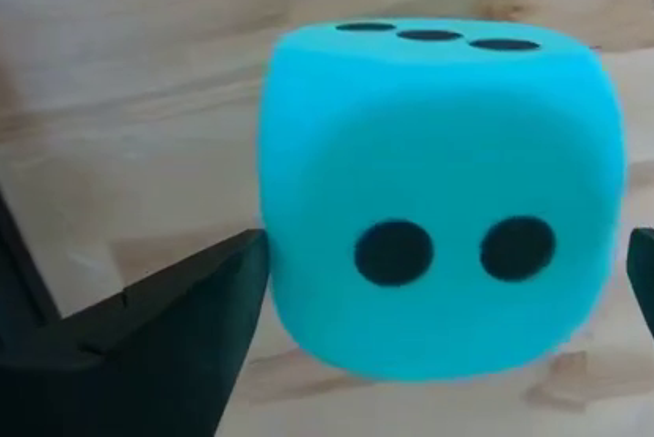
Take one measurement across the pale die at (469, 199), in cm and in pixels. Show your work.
Real size ≈ 7.1 cm
Edge pixels: (260, 199), (621, 199)
Size in pixels = 621 - 260 = 361 px
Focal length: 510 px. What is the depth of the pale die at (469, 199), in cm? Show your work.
Depth = focal length * real size / size in pixels = 510 * 7.1 / 361 = 10.0 cm
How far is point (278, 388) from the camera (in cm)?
21.9
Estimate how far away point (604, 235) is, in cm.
10.1
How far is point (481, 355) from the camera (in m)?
0.107
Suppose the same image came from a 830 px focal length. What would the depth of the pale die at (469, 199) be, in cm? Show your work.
Depth = focal length * real size / size in pixels = 830 * 7.1 / 361 = 16.3 cm
